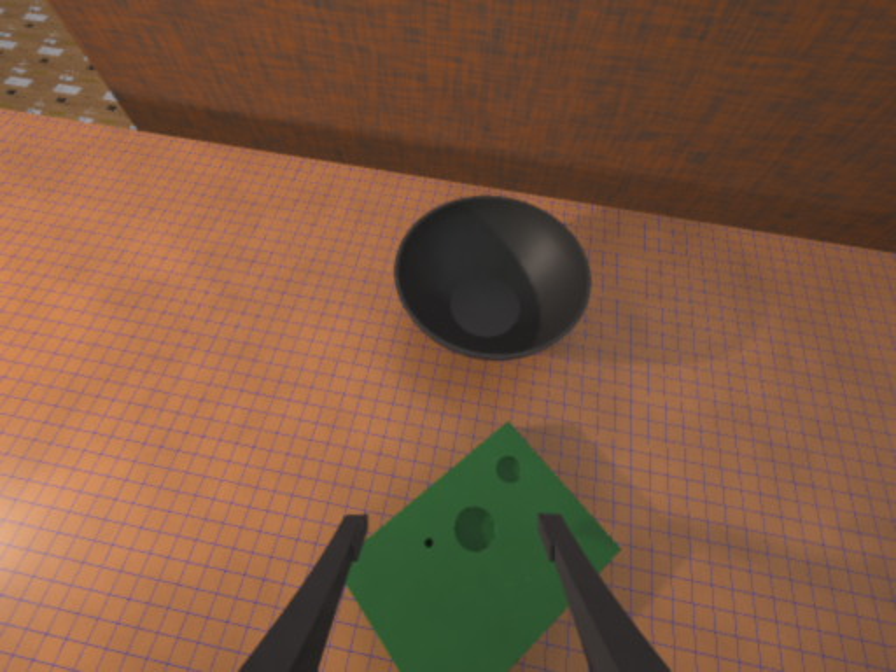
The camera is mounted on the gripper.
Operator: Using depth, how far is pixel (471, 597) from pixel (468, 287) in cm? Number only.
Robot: 16.9
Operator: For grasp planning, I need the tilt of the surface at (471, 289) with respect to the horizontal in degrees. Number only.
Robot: 1
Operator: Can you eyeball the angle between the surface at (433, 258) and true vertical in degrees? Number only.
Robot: 40
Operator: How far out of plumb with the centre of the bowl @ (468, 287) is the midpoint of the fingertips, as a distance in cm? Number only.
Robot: 12.9
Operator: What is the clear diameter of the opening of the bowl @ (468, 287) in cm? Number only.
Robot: 10.2
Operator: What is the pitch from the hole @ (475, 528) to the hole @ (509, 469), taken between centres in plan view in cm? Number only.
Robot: 3.2
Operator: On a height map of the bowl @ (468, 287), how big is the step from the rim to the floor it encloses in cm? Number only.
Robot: 3.9
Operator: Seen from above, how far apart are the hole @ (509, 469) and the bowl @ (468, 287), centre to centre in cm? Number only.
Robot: 10.1
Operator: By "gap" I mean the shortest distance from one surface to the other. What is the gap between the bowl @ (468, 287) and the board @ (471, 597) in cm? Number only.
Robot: 3.2
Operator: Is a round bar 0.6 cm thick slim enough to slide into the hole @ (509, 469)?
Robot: yes
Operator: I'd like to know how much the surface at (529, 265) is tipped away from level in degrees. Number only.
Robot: 46
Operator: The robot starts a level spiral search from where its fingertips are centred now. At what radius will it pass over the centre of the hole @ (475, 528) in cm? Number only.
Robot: 1.2
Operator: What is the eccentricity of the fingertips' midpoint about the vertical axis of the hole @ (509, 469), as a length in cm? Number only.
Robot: 3.9
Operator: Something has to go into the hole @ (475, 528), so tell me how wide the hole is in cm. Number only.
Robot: 1.9
